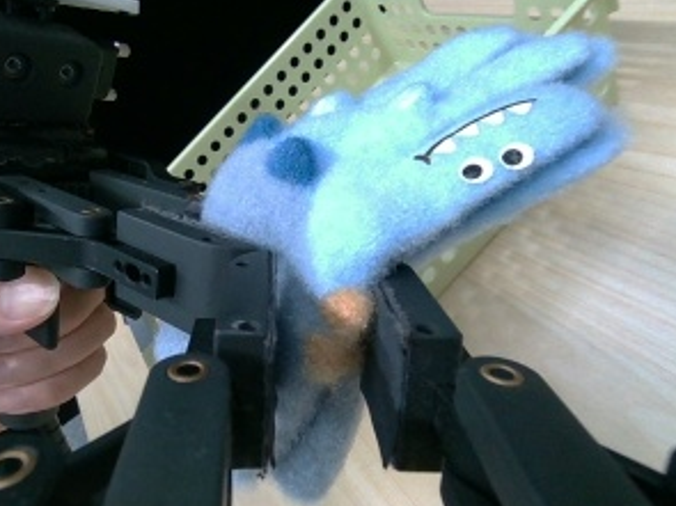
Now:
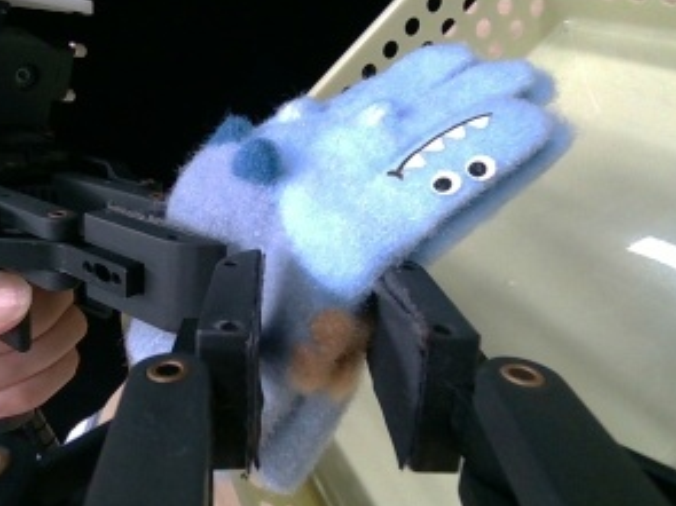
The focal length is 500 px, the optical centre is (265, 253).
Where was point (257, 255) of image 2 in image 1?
moved
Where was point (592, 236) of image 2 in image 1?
hidden
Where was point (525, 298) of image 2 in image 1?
hidden
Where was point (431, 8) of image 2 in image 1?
[307, 51]
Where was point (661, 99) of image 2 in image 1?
hidden
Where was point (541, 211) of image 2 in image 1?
hidden
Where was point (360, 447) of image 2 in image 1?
hidden
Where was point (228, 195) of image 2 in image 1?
moved
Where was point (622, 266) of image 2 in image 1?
hidden
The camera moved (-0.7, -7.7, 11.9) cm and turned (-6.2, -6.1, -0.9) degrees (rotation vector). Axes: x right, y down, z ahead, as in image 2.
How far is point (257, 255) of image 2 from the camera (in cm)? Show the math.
Same point in image 1: it moved, so can't triangulate
Estimated depth ≈ 11.4 cm
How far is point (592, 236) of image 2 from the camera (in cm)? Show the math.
Same point in image 1: hidden, so can't triangulate
Estimated depth ≈ 20.7 cm
